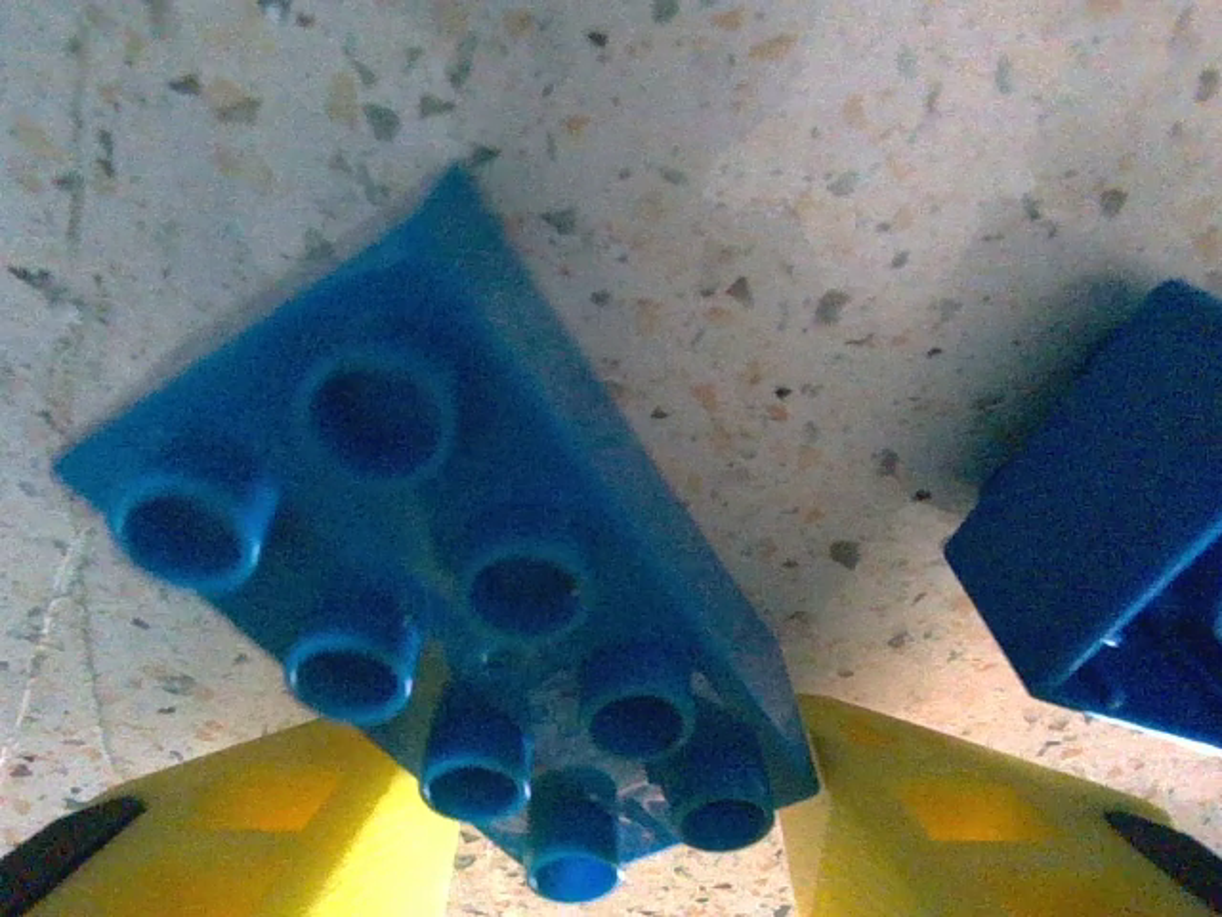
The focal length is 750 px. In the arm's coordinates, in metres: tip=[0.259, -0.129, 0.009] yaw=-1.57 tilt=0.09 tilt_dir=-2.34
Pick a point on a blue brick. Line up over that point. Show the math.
Blue brick: at (438, 574)
Going straight down, the gripper lands at: (621, 730)
Offset right in the image ≈ -0.014 m
Offset up in the image ≈ 0.042 m
Image right, in the arm's axes = (cos(yaw), sin(yaw)) = (cos(-1.57), sin(-1.57)) = (0.001, -1.000)
Image up, in the arm's axes = (-sin(yaw), cos(yaw)) = (1.000, 0.001)
Move = offset right × image right + offset up × image up = -0.014 × (0.001, -1.000) + 0.042 × (1.000, 0.001) = (0.042, 0.014) m
Target = tip + move = (0.259, -0.129) + (0.042, 0.014) = (0.301, -0.115) m
Distance to move = √(0.042² + 0.014²) = 0.044 m
Already lined up (within 0.02 m)? 0.044 ≥ 0.02, so no
